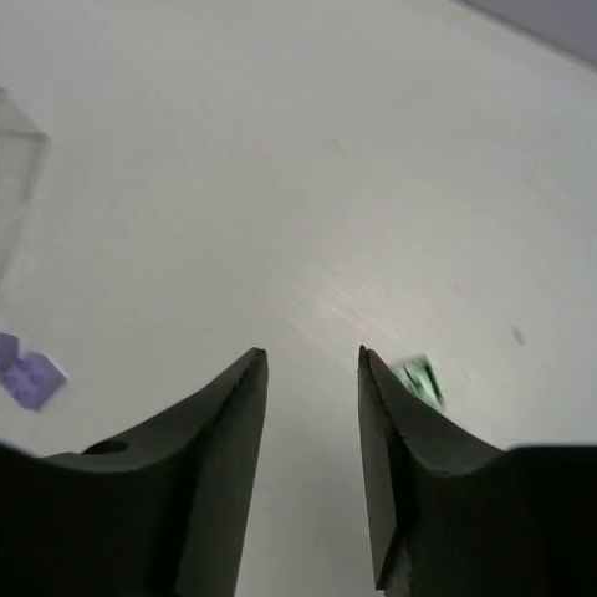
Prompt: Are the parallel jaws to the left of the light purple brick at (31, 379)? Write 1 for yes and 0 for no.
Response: 0

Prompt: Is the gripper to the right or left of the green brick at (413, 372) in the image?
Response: left

